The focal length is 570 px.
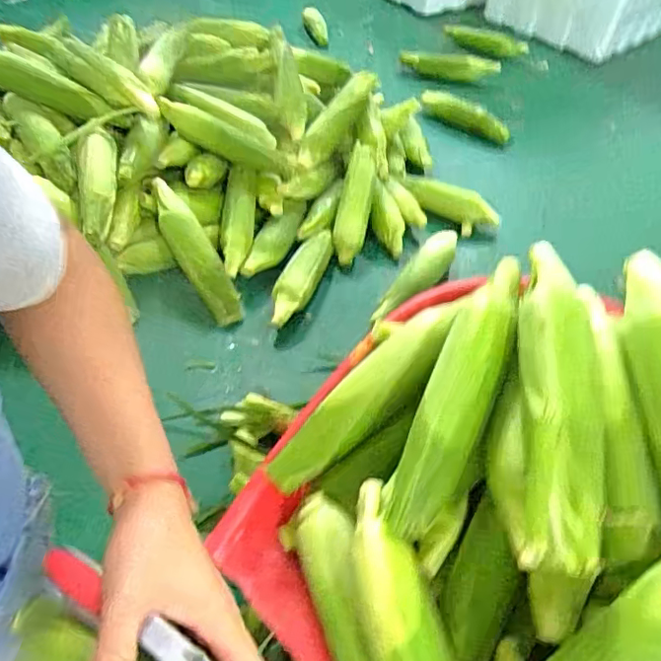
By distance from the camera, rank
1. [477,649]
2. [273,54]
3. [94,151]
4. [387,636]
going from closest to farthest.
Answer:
1. [387,636]
2. [477,649]
3. [94,151]
4. [273,54]

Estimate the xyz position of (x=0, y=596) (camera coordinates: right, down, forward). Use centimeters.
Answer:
(-19.7, 15.8, 33.7)

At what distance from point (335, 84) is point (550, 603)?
1071 mm

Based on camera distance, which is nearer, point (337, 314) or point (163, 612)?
point (163, 612)

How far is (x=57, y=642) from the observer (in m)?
0.309

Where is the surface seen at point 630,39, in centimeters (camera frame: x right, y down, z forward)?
(95.1, -92.0, 179.3)

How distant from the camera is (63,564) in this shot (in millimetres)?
331

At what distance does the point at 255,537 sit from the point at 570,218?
1.364 meters

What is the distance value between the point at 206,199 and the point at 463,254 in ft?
1.571

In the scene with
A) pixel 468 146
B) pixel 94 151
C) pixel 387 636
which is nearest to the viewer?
pixel 387 636

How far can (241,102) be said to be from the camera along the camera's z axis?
40.65 inches

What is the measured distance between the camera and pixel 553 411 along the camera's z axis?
1.289ft

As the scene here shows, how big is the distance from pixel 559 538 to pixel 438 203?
0.804 m

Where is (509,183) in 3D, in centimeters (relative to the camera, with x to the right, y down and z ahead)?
(47.2, -38.9, 149.3)

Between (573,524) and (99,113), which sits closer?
(573,524)

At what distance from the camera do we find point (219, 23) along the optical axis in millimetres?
1168

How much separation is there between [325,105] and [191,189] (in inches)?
13.13

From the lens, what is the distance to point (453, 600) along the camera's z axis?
477mm

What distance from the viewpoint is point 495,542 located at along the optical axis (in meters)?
0.489

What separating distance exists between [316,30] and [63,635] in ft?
5.509

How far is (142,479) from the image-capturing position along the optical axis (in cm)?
33.5

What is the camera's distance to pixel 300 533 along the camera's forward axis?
494 millimetres

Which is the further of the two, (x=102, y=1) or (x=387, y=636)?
(x=102, y=1)
